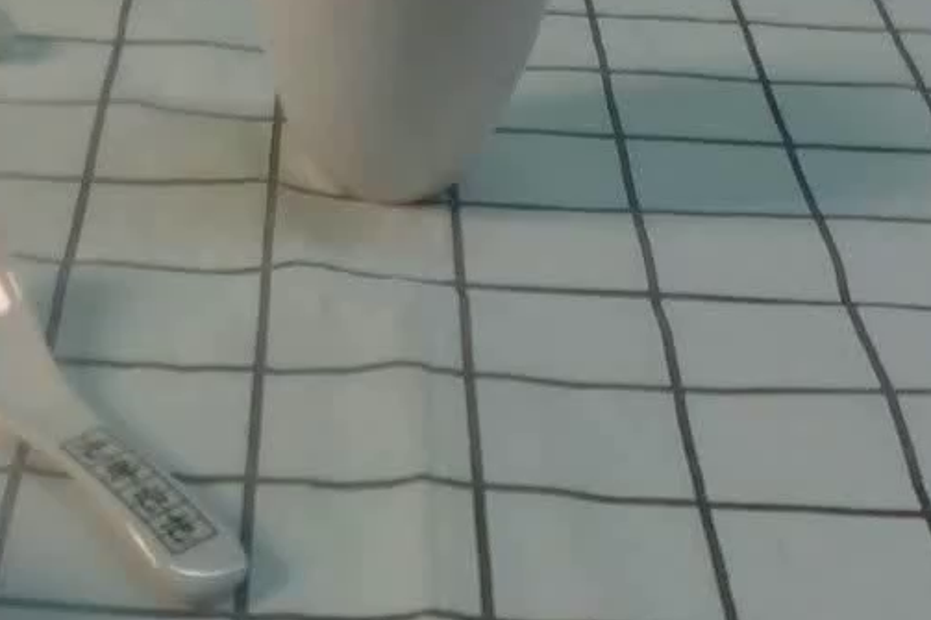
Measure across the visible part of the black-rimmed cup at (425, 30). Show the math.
Actual span ≈ 6.6 cm
Endpoints: (261, 30), (539, 30)
Apparent span = 539 − 261 = 278 px
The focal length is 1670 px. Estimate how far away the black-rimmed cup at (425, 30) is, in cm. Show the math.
Depth = focal length × actual span / apparent span = 1670 × 6.6 / 278 = 39.6 cm
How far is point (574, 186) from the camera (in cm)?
43.7
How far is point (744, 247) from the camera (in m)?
0.420
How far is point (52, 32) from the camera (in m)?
0.483
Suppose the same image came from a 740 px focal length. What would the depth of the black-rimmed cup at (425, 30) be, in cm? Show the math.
Depth = focal length × actual span / apparent span = 740 × 6.6 / 278 = 17.6 cm
